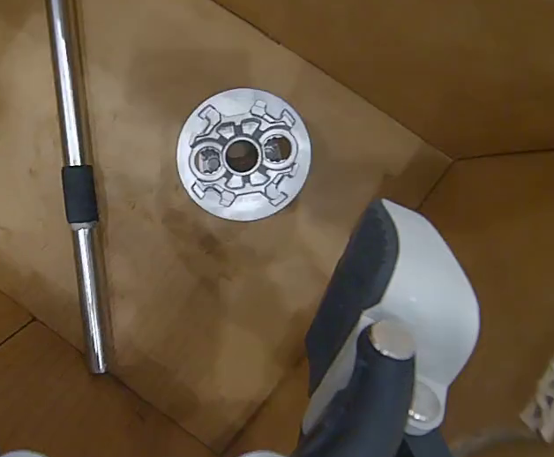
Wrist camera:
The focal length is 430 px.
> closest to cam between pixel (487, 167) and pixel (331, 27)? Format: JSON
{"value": "pixel (331, 27)"}
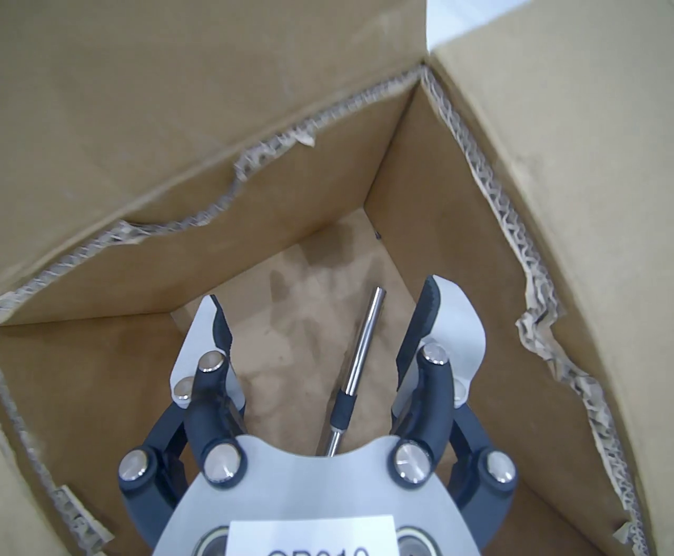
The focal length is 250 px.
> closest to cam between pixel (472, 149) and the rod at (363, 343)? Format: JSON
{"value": "pixel (472, 149)"}
